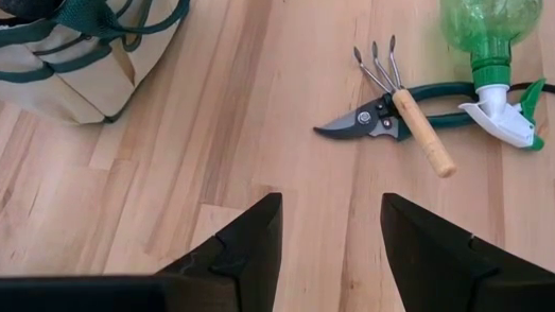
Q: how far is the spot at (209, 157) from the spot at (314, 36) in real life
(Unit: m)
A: 0.172 metres.
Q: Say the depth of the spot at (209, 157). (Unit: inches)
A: 13.2 inches.
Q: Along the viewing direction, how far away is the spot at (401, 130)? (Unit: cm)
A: 31.7 centimetres.
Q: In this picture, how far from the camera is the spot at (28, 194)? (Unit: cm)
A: 34.1 centimetres.
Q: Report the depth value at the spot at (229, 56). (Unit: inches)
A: 14.7 inches.
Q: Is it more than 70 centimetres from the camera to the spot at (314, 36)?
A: No.
